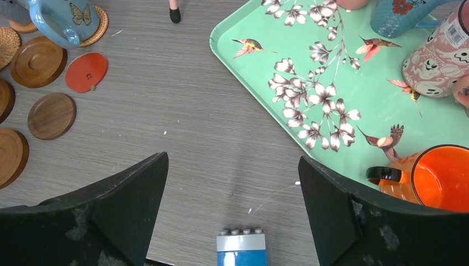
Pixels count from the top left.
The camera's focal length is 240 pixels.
**Question:** How far to the left or right of where the gripper is pointing is the big brown coaster seen at (x=52, y=113)? Give it in centimeters.
**Answer:** left by 32.9 cm

**Question:** How far to the left or right of where the gripper is pointing is the orange cup seen at (x=424, y=178)? Give it in centimeters.
**Answer:** right by 26.2 cm

**Question:** In the approach direction, what's the distance between the fingertips and the orange cup seen at (x=424, y=178)? Give it in centimeters.
**Answer:** 7.8 cm

